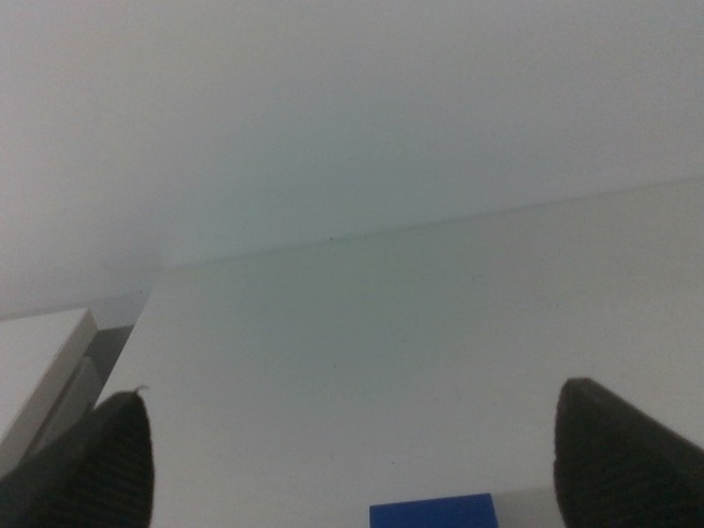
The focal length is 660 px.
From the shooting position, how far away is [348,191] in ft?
2.04

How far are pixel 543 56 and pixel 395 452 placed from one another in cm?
36.1

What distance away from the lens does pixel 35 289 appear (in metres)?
0.68

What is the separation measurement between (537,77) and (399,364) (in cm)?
28.5

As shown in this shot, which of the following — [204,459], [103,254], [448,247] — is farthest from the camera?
[103,254]

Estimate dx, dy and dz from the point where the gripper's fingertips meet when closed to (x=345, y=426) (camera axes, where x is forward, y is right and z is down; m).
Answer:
(0.292, -0.005, 0.071)

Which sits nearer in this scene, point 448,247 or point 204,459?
point 204,459

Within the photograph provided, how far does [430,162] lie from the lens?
23.84 inches

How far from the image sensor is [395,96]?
57.7 centimetres

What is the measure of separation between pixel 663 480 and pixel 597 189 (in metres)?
0.57

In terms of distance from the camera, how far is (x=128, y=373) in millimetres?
508

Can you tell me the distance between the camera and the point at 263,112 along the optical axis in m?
0.58

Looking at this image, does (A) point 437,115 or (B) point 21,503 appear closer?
(B) point 21,503

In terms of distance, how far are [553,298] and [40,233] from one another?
0.48 metres

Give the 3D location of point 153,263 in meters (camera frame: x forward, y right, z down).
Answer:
(0.659, -0.198, -0.001)

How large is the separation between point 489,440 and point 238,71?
37.0 cm

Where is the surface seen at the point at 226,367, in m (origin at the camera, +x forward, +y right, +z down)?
(0.491, -0.093, 0.077)

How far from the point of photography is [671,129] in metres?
0.59

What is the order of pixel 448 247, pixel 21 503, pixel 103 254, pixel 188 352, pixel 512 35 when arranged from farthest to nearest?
pixel 103 254 → pixel 448 247 → pixel 512 35 → pixel 188 352 → pixel 21 503

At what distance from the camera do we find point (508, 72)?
568mm

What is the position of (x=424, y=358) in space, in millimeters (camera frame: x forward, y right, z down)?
(455, 50, 65)

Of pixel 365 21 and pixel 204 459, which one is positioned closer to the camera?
pixel 204 459

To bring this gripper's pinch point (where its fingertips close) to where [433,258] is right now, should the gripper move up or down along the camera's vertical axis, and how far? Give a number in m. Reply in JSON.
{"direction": "up", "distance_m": 0.034}

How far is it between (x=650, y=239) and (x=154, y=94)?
0.43 m

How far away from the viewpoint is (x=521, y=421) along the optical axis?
15.19 inches

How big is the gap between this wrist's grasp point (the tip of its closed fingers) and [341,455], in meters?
0.28

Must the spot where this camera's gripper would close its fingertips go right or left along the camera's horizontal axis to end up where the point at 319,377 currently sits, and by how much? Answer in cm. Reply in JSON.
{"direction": "left", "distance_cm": 2.4}
